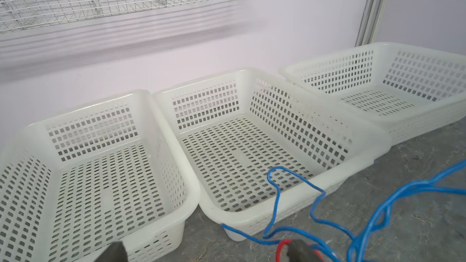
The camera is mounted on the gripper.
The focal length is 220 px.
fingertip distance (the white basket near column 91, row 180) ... 38.8 cm
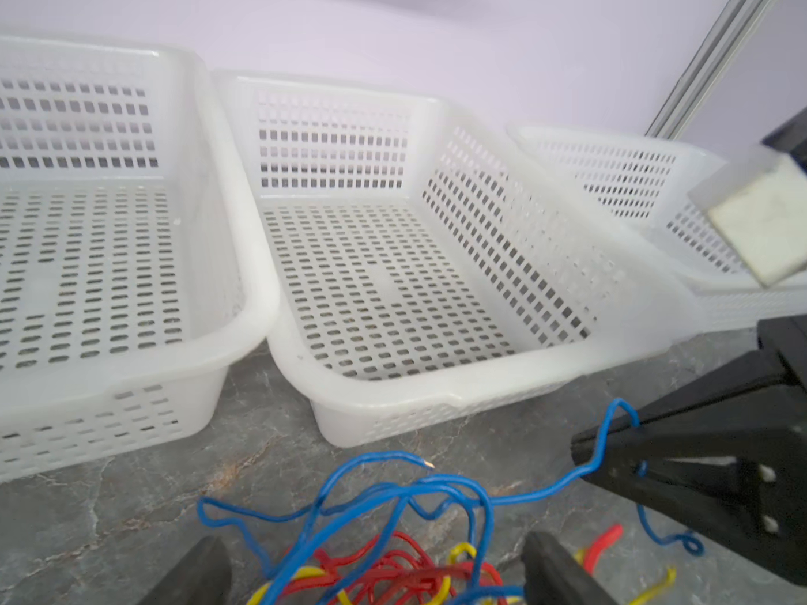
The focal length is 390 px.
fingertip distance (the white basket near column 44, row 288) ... 29.5 cm
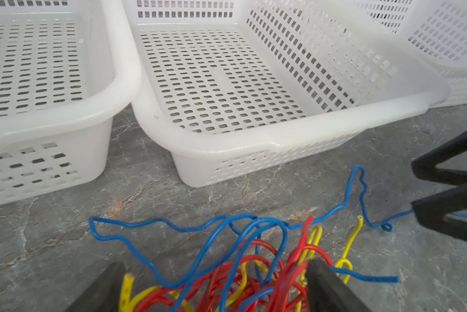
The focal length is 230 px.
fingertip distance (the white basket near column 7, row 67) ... 30.4 cm
